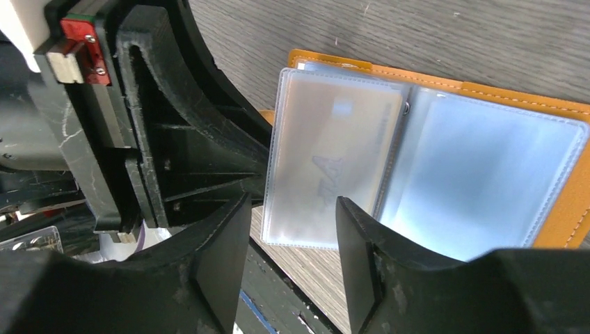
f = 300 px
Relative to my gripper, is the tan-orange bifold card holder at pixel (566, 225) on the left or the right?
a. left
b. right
b. right
